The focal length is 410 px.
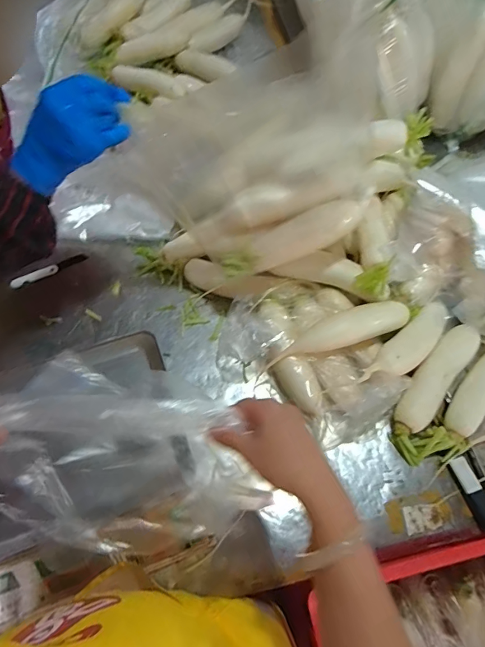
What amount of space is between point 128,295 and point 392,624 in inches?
25.96

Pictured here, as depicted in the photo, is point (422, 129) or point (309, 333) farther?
point (422, 129)

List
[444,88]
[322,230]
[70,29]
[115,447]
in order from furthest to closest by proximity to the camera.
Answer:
1. [70,29]
2. [444,88]
3. [322,230]
4. [115,447]

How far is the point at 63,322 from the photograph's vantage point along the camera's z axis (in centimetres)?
76.6

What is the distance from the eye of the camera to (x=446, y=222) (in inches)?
27.37

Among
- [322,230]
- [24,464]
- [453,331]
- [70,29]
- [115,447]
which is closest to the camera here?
[24,464]

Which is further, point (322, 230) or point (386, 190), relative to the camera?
point (386, 190)

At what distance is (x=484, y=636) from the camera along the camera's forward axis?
0.694 metres

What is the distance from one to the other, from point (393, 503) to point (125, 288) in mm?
605

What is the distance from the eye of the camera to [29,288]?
2.636ft

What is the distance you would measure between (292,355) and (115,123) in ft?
1.378

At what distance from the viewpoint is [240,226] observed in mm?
665

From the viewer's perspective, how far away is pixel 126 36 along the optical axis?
1134 mm

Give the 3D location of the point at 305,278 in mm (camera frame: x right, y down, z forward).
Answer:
(116, -82, 745)

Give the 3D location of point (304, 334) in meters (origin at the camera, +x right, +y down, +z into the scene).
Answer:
(0.100, 0.019, 0.660)

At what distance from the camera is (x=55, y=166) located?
20.95 inches

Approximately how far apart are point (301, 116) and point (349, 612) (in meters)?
0.921

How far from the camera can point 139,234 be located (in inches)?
33.06

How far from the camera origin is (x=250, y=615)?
0.496 metres

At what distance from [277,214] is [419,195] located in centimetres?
26.5

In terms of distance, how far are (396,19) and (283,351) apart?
0.664 metres

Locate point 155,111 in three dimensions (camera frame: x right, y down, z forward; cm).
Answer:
(-19.1, -46.2, 88.7)

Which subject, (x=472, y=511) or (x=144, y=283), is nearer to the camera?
(x=472, y=511)
